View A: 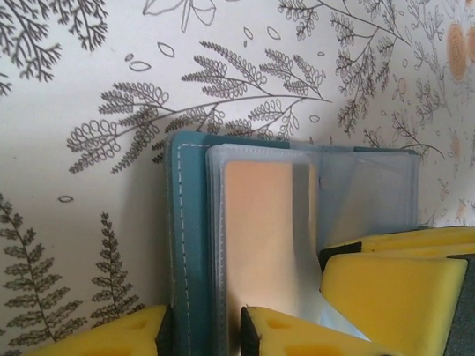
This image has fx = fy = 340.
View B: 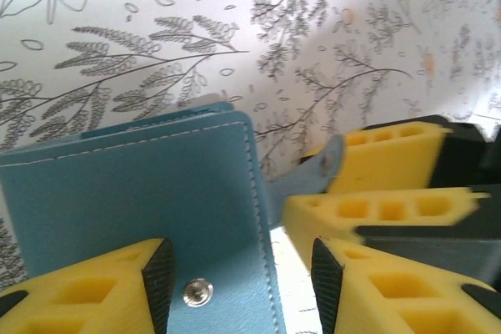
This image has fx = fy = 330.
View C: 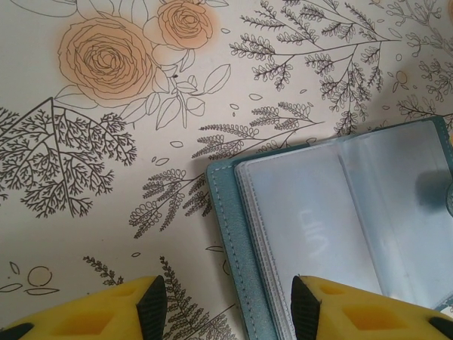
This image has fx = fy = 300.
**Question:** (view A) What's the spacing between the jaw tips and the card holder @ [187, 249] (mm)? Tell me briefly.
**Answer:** Close to 23 mm.

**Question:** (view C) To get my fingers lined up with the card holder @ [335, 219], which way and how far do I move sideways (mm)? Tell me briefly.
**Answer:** Maybe 50 mm to the right.

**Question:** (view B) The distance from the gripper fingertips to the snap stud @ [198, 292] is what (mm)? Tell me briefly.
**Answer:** Distance is 24 mm.

